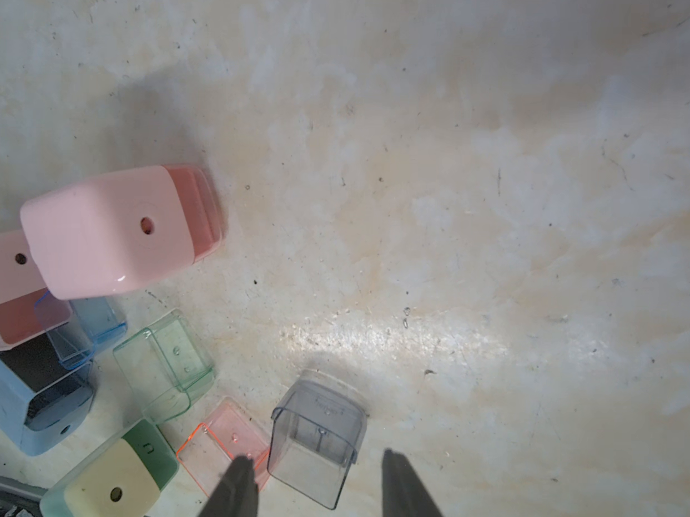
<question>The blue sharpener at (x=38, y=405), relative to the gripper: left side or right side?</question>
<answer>left</answer>
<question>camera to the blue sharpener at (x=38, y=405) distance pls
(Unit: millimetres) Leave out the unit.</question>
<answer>308</answer>
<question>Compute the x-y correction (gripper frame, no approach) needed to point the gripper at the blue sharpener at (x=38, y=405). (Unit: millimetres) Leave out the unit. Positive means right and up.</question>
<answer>-236, -155</answer>
